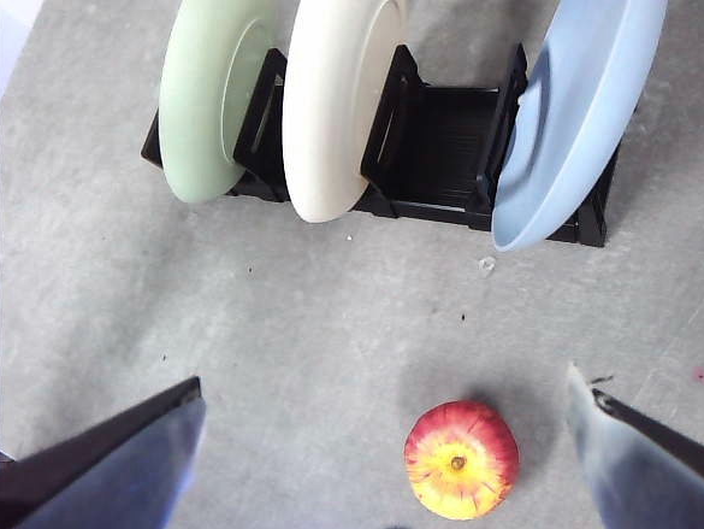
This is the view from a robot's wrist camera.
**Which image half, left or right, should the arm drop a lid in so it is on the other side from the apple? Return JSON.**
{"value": "left"}

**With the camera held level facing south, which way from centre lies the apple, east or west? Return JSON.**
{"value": "west"}

